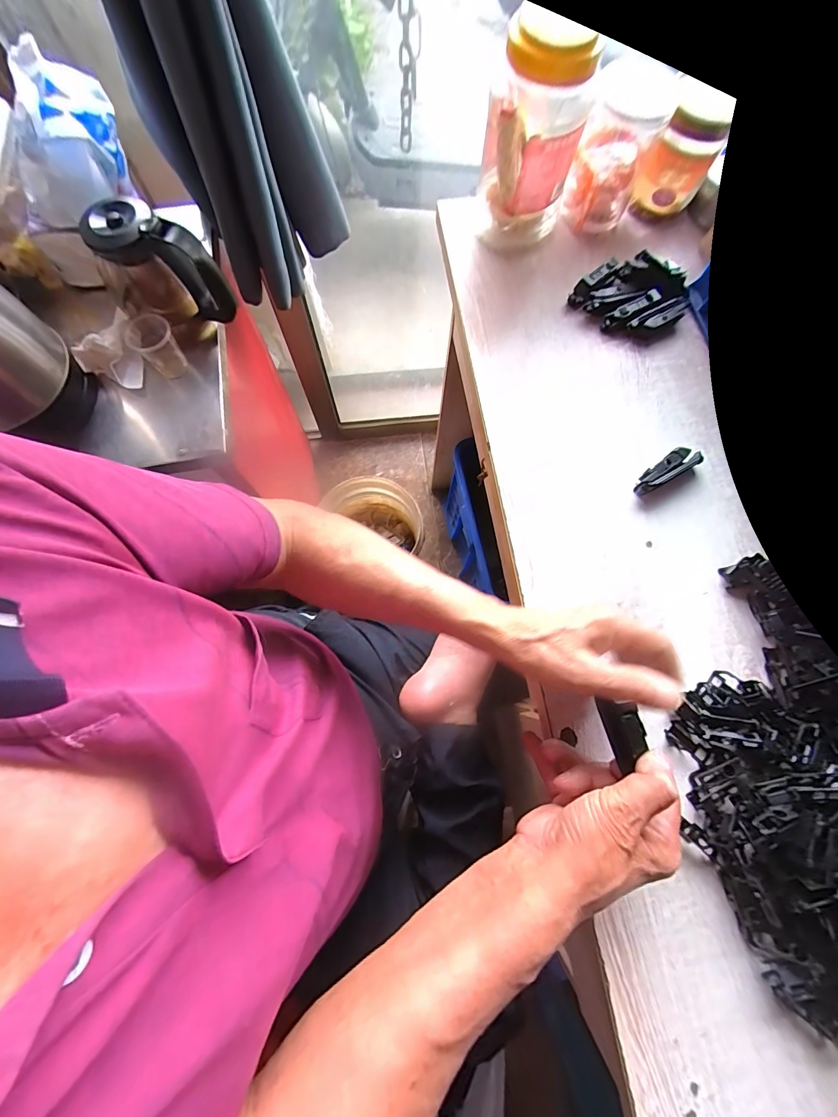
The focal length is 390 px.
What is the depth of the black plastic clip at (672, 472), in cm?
39.8
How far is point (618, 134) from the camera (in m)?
0.399
